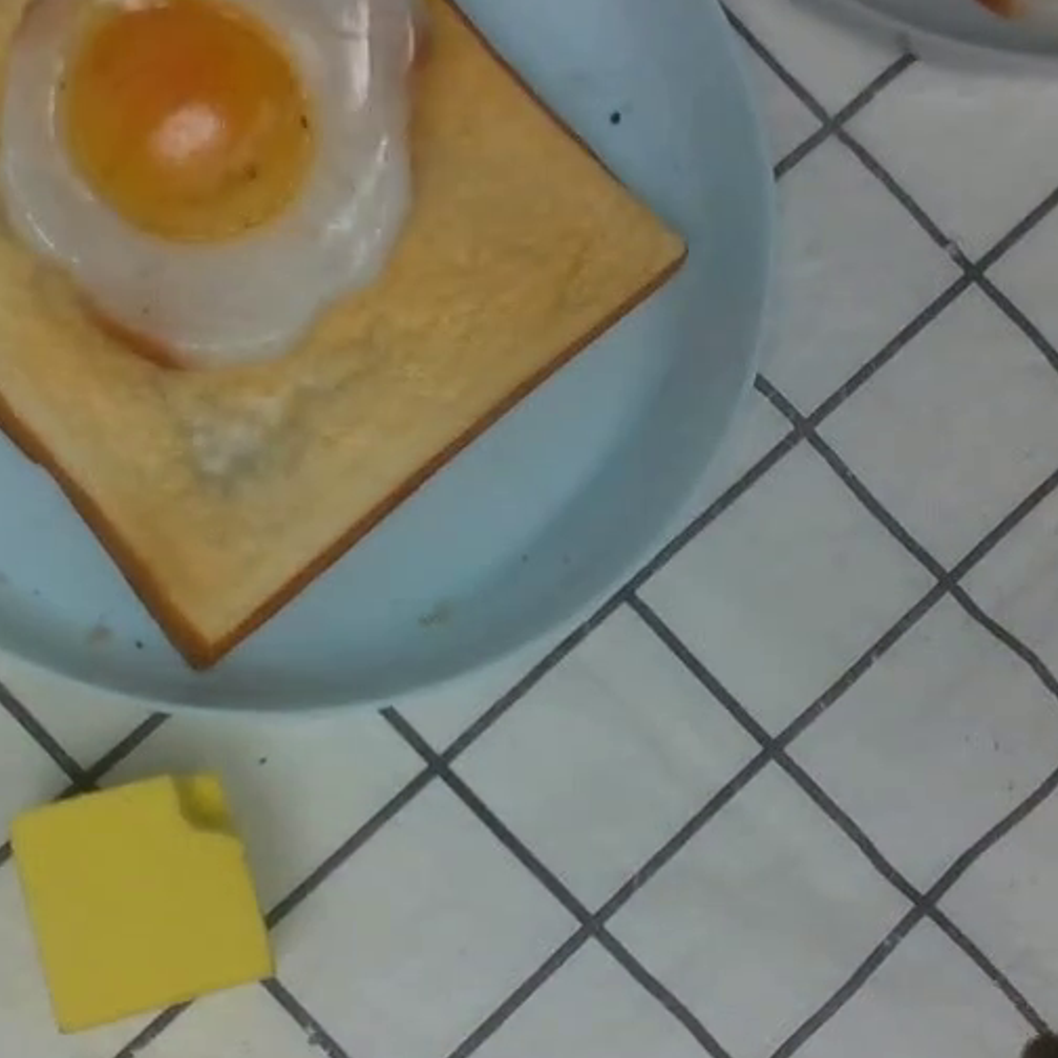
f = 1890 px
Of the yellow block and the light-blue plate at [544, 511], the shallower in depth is the yellow block.
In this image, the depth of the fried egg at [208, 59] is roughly 12 inches.
